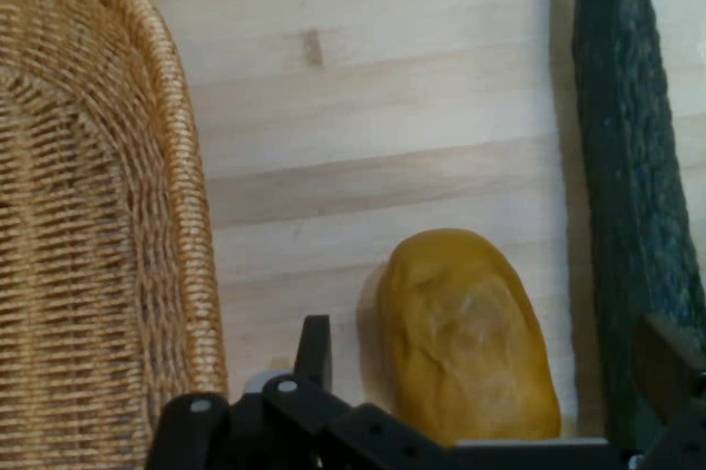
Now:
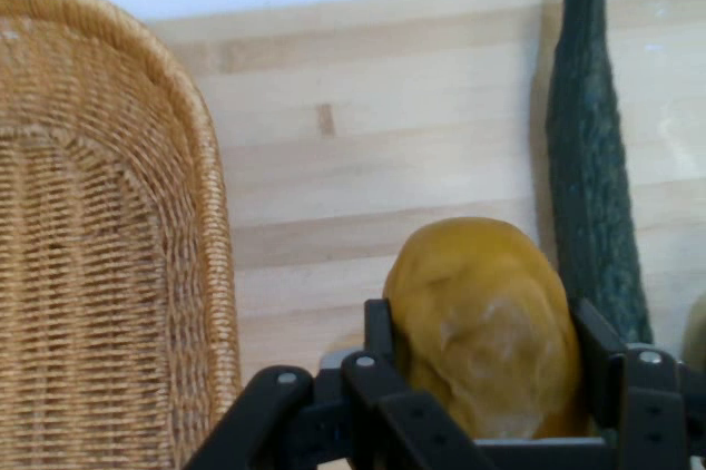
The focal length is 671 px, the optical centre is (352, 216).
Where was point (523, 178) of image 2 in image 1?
[545, 113]
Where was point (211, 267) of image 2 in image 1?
[183, 229]
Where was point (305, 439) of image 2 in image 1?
moved
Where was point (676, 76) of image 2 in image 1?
out of view
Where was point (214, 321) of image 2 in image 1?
[190, 295]
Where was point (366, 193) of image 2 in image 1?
[364, 134]
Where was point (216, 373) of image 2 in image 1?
[195, 360]
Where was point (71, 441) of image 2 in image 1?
[30, 433]
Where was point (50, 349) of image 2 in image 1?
[0, 326]
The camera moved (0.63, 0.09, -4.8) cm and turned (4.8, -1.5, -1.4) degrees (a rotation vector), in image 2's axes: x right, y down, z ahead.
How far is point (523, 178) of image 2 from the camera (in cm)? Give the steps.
Same point in image 1: (545, 113)
Lens distortion: small
Without the rotation = (545, 113) rotated by (-4.8, 1.5, 1.4) degrees = (564, 174)
Parallax in x = 564 - 523 = 41 px
Pixels from centre = 564 - 352 = 212 px
Depth = (focal length * move right - pixels from centre * move ahead) / parallax = (671 * 0.63 - 212 * (-4.8)) / 41 = (422.73 - (-1017.6)) / 41 = 1440.33 / 41 = 35.1 cm
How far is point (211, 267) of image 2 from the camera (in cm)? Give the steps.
Same point in image 1: (183, 229)
Lens distortion: small
Without the rotation = (183, 229) rotated by (-4.8, 1.5, 1.4) degrees = (200, 281)
Parallax in y = 281 - 267 = 14 px
Pixels from centre = 281 - 216 = 65 px
Depth = (focal length * move down - pixels from centre * move ahead) / parallax = (671 * 0.09 - 65 * (-4.8)) / 14 = (60.39 - (-312)) / 14 = 372.39 / 14 = 26.6 cm
